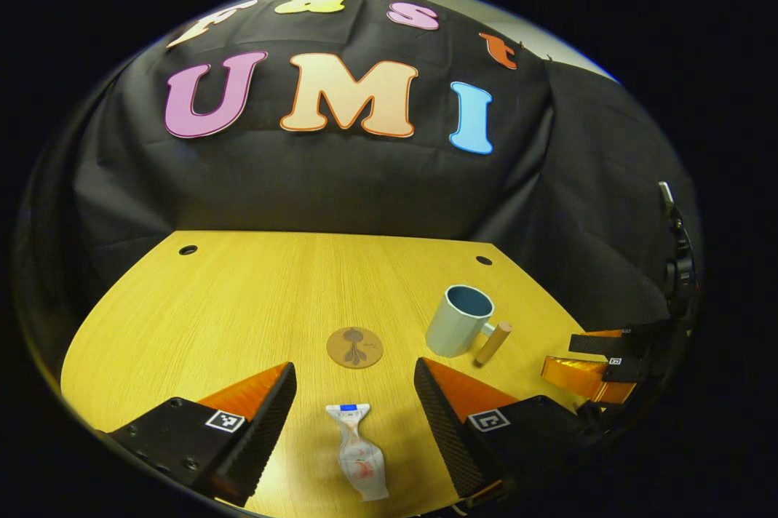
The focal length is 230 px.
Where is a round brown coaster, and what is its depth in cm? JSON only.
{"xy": [355, 347], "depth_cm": 33.0}
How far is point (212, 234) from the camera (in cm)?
59.8
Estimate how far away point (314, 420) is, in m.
0.219
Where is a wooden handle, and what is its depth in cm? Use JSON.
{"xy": [493, 343], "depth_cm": 25.1}
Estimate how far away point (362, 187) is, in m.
0.623
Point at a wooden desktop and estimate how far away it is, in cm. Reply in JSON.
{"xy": [241, 305], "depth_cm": 37.3}
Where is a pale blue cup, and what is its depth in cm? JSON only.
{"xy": [459, 320], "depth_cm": 26.8}
